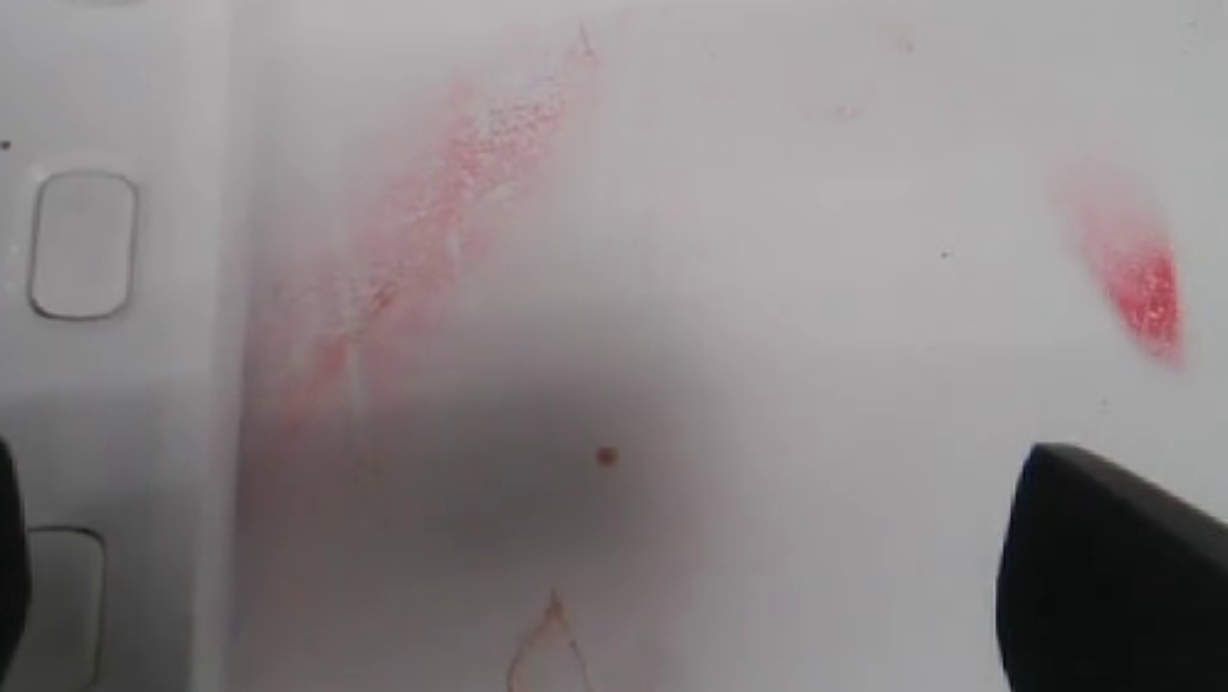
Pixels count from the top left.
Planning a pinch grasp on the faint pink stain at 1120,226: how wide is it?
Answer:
0.5 inches or so.
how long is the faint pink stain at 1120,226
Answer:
My estimate is 1.2 inches.
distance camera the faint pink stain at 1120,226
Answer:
That's 7.5 inches.
